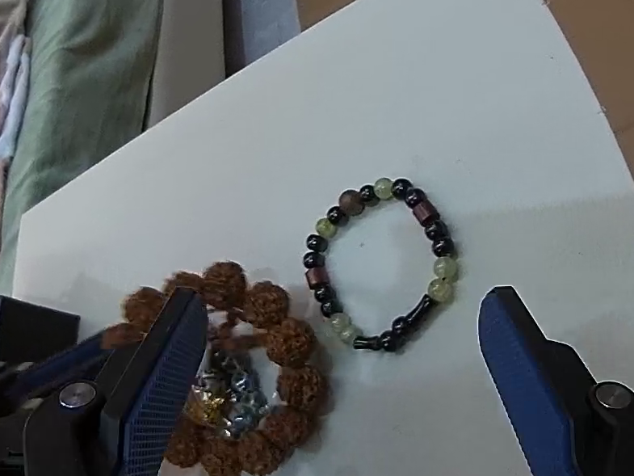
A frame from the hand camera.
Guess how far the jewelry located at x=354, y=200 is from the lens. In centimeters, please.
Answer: 20.1cm
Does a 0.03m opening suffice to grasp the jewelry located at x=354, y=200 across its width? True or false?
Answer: false
